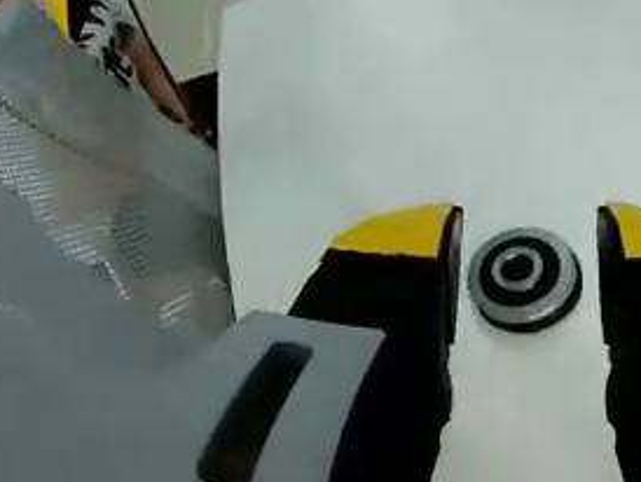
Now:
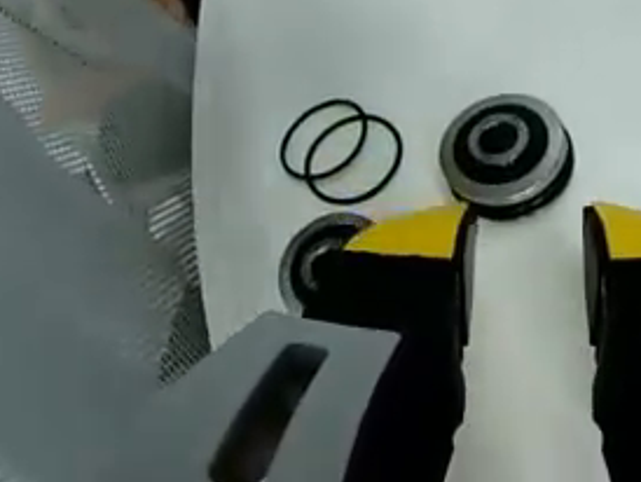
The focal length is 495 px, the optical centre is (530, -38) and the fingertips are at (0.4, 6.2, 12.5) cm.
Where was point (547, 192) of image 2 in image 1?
[562, 309]
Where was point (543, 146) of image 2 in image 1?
[556, 273]
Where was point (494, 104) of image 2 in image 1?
[512, 237]
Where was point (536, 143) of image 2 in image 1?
[550, 271]
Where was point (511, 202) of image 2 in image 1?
[529, 320]
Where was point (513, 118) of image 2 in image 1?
[529, 250]
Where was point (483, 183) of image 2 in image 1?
[505, 306]
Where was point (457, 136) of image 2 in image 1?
[481, 265]
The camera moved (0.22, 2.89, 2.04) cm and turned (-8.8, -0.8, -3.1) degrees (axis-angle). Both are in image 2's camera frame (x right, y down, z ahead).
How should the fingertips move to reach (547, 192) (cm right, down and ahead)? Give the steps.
Match in image 1: (562, 309)
Lens distortion: too large to triangulate
Depth ≈ 13.9 cm
Right of the camera ≈ 0.5 cm
Down from the camera ≈ 7.0 cm
Offset = (right, down, depth) - fingertips = (0.5, 7.0, 13.9) - (0.4, 6.2, 12.5) = (0.1, 0.8, 1.4) cm
Would the fingertips close on that exact spot? maybe
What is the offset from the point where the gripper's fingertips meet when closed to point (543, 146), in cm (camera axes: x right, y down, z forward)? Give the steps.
Match in image 1: (556, 273)
Lens distortion: too large to triangulate
Depth ≈ 14.6 cm
Right of the camera ≈ 0.4 cm
Down from the camera ≈ 5.7 cm
Offset = (right, down, depth) - fingertips = (0.4, 5.7, 14.6) - (0.4, 6.2, 12.5) = (0.0, -0.5, 2.1) cm
Would the fingertips close on that exact spot? no
